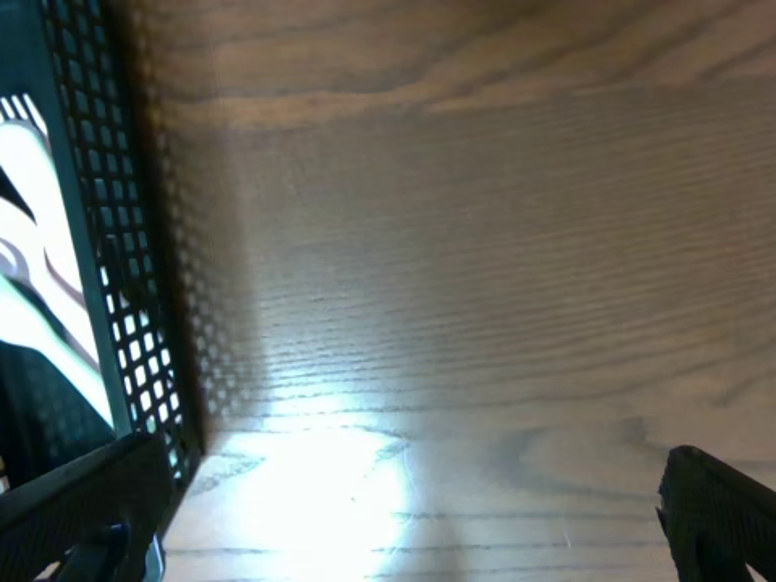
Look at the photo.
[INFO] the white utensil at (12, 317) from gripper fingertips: 0.259 m
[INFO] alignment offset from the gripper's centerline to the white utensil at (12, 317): 0.200 m left, then 0.050 m down
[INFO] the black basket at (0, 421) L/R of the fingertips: Left
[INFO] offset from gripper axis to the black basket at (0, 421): 0.226 m left, then 0.114 m down
